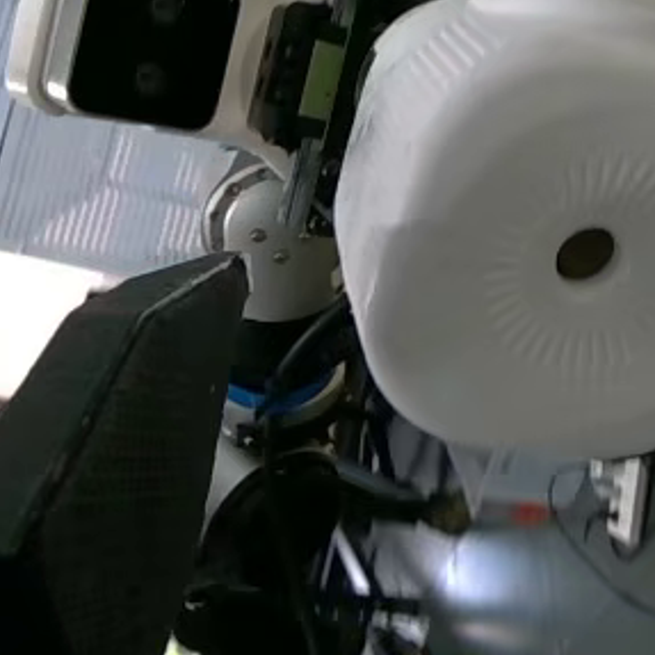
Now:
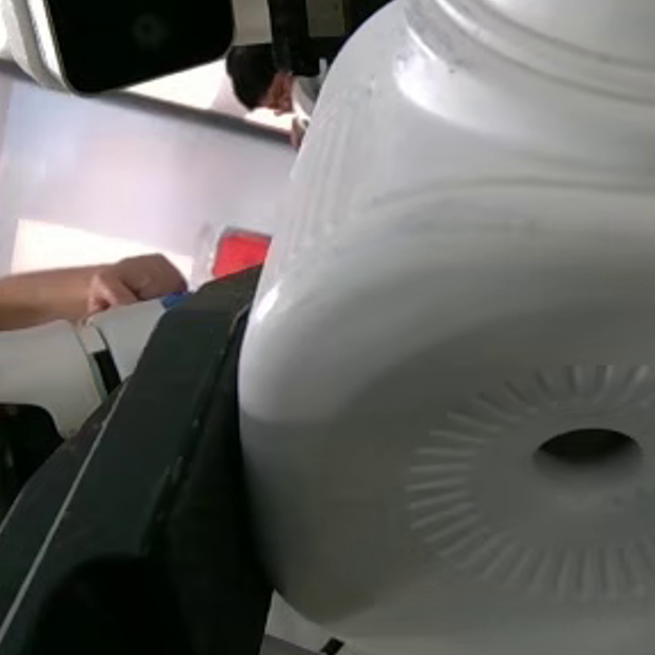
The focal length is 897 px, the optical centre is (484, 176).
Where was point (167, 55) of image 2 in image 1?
moved
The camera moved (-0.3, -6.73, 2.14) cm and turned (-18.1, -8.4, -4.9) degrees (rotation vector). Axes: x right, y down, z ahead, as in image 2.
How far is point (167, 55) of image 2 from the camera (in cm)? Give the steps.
In image 1: it moved, so can't triangulate
Estimated depth: about 20.4 cm
